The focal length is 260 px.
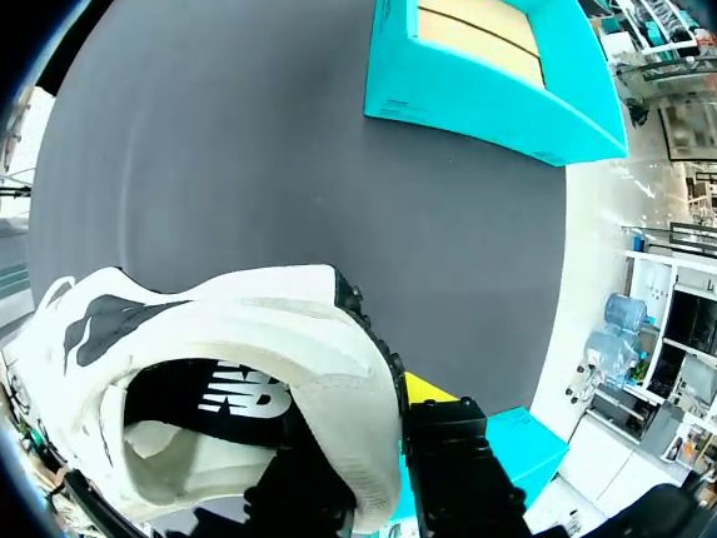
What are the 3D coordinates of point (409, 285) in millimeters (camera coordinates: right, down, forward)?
(57, 19, 288)

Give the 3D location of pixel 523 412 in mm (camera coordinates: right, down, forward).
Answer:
(278, 248, 337)

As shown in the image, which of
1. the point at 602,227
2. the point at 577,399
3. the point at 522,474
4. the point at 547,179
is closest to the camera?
the point at 522,474

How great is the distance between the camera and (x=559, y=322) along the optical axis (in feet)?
4.319

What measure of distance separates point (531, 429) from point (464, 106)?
452mm

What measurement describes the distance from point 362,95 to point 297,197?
0.445 ft

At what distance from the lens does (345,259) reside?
27.3cm

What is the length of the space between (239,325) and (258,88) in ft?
0.908

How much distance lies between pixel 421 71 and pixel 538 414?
2233 millimetres

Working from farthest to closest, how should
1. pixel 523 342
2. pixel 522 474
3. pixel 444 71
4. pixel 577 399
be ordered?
pixel 577 399 → pixel 523 342 → pixel 522 474 → pixel 444 71

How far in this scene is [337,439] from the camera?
0.062 metres

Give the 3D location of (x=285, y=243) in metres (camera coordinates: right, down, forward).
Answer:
(-0.074, -0.026, 0.261)

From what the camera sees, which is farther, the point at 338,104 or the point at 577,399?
the point at 577,399

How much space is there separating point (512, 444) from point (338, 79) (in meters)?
0.530

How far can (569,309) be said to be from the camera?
132.1 cm

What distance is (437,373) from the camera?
313 millimetres

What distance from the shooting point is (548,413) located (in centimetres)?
146.3

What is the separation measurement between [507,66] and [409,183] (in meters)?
0.266

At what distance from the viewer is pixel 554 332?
51.96 inches

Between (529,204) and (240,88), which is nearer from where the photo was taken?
(240,88)

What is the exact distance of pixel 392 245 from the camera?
0.915 ft

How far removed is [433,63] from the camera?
0.457 feet
